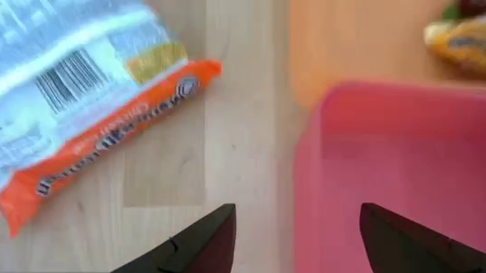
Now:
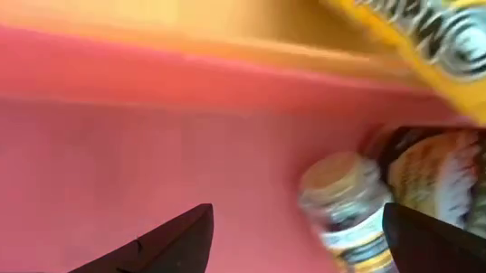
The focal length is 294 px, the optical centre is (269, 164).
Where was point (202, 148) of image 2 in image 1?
[416, 165]
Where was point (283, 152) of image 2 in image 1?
[465, 169]
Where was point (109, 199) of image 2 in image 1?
[370, 192]
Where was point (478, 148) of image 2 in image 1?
out of view
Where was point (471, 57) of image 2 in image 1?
out of view
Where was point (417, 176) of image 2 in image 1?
out of view
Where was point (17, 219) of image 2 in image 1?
[330, 200]
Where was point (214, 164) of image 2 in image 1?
[424, 175]
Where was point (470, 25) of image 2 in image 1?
out of view
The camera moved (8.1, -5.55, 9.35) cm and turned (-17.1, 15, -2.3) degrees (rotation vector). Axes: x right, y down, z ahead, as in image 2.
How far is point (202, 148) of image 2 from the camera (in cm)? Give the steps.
In image 1: (416, 165)
Lens distortion: small
With the camera's turn undone = (416, 165) rotated by (17.1, -15, 2.3) degrees = (334, 82)
Shift in x = 334 - 202 = 132 px
Pixels from centre = 334 - 269 = 65 px
Depth = (focal length · move right - pixels from centre · move ahead) / shift = (294 · 8.1 - 65 · 9.35) / 132 = (2381.4 - 607.75) / 132 = 1773.65 / 132 = 13.4 cm
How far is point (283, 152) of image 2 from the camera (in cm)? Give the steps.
In image 1: (465, 169)
Lens distortion: small
With the camera's turn undone = (465, 169) rotated by (17.1, -15, 2.3) degrees = (374, 89)
Shift in x = 374 - 283 = 91 px
Pixels from centre = 374 - 269 = 105 px
Depth = (focal length · move right - pixels from centre · move ahead) / shift = (294 · 8.1 - 105 · 9.35) / 91 = (2381.4 - 981.75) / 91 = 1399.65 / 91 = 15.4 cm
